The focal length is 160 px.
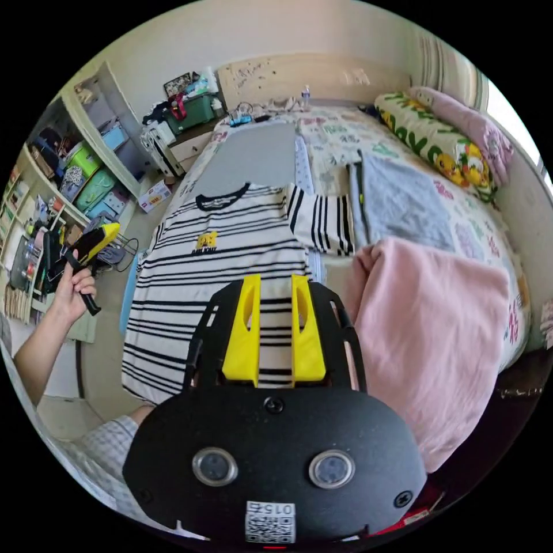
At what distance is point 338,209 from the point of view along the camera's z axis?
0.692m

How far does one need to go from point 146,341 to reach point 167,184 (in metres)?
3.000

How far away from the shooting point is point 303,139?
1.039m

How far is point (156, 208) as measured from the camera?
230.6 cm

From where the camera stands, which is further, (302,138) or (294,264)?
(302,138)

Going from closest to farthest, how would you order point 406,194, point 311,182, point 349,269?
point 349,269, point 406,194, point 311,182

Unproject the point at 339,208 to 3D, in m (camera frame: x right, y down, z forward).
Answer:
(0.298, -0.360, 0.695)

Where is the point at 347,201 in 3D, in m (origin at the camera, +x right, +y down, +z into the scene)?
(0.340, -0.391, 0.678)

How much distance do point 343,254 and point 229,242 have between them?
49.9cm

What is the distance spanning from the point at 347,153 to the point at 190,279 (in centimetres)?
129.7

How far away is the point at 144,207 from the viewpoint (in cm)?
226.6

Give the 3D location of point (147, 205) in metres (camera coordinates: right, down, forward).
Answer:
(-2.436, -1.475, 2.272)

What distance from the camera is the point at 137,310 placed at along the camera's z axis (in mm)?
687

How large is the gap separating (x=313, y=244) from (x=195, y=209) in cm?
72.9

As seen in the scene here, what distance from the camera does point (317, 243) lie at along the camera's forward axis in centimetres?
63.6

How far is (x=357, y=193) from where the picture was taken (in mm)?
657

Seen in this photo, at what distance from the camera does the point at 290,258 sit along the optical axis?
2.044ft

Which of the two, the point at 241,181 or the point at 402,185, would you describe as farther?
the point at 241,181

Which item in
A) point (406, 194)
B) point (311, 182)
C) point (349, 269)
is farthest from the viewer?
point (311, 182)

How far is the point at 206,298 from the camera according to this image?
63.1 centimetres

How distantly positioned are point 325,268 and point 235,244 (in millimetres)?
400

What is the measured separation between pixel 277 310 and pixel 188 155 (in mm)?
2888
